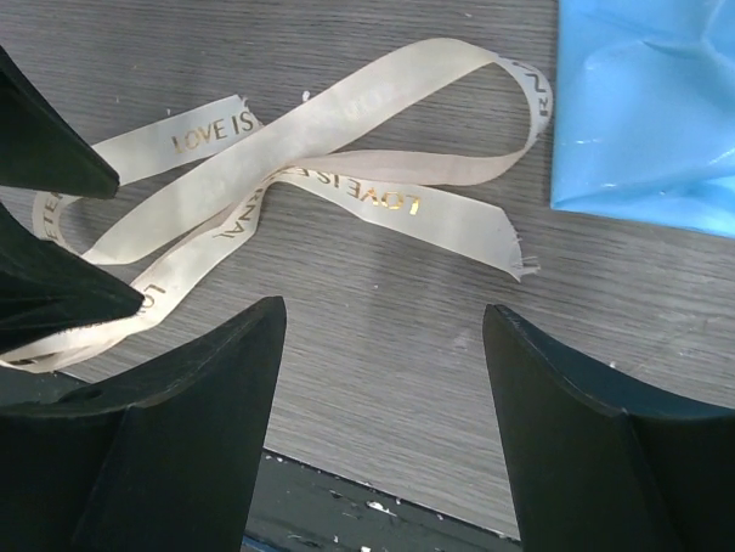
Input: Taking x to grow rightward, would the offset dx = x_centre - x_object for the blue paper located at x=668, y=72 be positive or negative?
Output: negative
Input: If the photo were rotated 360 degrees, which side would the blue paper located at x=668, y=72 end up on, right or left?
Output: right
